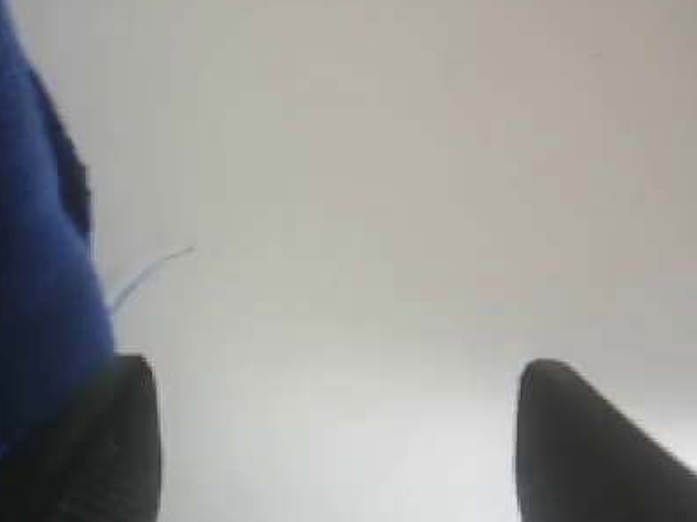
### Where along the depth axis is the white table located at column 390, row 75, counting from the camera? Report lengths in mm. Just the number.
228

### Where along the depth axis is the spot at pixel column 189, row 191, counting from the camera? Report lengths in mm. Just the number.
190

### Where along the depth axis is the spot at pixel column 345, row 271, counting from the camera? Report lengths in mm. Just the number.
222

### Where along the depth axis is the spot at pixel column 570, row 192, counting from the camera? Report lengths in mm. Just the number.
283

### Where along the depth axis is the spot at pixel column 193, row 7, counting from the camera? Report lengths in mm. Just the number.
188

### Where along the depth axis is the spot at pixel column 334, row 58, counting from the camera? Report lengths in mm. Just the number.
215

